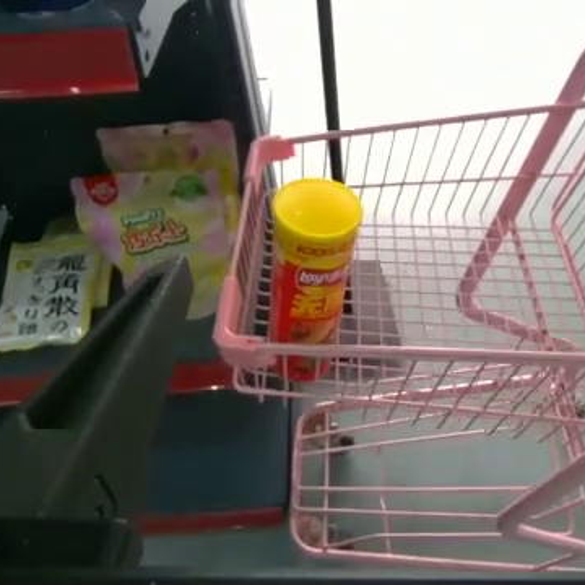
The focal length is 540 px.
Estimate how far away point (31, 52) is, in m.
0.35
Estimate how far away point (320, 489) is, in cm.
98.2
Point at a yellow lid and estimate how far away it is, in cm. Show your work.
Position in the image: (316, 205)
Opposite edges: (273, 211), (361, 211)
Apparent size = 361 - 273 = 88 px
Physical size ≈ 6.5 cm
Depth = focal length * physical size / apparent size = 540 * 6.5 / 88 = 39.9 cm
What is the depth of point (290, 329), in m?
0.47
